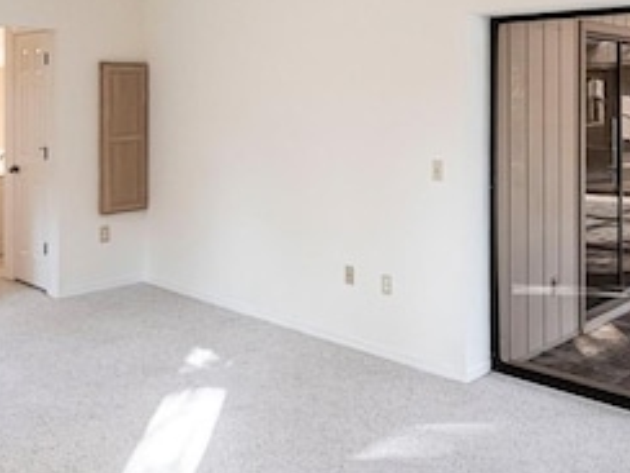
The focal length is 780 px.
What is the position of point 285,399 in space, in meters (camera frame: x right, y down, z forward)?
(-0.14, 0.82, 4.25)

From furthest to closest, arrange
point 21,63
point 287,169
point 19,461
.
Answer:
1. point 21,63
2. point 287,169
3. point 19,461

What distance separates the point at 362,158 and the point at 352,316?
100 cm

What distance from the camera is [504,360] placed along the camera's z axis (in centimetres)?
453

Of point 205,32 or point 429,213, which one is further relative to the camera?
point 205,32

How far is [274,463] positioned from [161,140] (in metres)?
3.51

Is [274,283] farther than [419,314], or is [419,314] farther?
[274,283]

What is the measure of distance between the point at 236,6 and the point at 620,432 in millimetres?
3716

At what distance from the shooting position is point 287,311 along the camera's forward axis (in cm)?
548

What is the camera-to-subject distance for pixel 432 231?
14.6 feet

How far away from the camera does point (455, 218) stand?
14.2 feet

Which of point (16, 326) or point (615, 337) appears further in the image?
point (16, 326)

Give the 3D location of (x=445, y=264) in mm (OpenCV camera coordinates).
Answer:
(744, 146, 4415)

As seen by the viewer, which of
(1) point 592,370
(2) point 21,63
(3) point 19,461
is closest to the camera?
(3) point 19,461

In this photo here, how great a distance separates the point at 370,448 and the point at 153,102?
3.79m

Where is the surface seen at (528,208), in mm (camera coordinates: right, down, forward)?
(1266, -175, 4544)

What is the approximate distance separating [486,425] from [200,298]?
2943 millimetres

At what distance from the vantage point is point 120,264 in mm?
6660

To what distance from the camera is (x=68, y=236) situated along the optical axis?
631 cm

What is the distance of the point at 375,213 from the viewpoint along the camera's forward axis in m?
4.75

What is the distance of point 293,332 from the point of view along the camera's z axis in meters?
5.37

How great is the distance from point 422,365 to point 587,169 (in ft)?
5.04

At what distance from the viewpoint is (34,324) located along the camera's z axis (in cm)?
571
